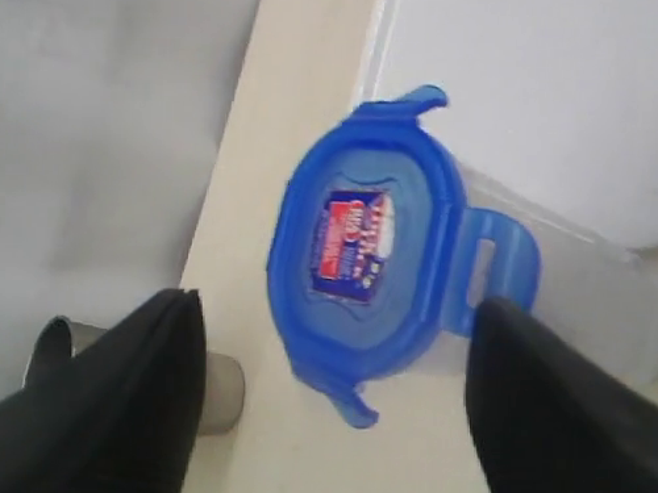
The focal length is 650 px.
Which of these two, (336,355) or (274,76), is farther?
(274,76)

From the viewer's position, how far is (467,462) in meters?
0.353

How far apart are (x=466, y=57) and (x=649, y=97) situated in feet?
0.424

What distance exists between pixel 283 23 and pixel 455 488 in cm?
43.3

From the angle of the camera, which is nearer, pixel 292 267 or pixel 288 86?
pixel 292 267

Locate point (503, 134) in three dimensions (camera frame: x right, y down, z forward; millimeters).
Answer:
(101, -65, 372)

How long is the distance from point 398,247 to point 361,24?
371mm

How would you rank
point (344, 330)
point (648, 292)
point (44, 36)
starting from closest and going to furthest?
point (344, 330)
point (648, 292)
point (44, 36)

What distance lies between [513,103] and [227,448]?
0.352 m

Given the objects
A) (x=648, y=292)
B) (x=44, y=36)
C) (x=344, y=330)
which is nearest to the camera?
(x=344, y=330)

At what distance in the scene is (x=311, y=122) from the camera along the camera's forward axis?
532 mm

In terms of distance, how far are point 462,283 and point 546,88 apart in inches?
9.04

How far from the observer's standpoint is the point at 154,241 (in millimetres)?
617

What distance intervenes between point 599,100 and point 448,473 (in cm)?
21.3

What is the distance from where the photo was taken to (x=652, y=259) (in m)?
0.296

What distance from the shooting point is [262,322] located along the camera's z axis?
1.744 ft

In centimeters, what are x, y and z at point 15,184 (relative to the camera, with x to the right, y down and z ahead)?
(-25.7, -5.1, 53.7)

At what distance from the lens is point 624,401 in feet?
0.277

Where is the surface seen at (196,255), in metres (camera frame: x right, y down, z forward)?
(-0.130, 0.009, 0.644)

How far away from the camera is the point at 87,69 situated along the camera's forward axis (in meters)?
0.556

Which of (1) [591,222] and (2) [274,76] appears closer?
(1) [591,222]

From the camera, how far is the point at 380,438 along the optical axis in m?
0.404

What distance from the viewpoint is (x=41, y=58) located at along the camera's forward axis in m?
0.534
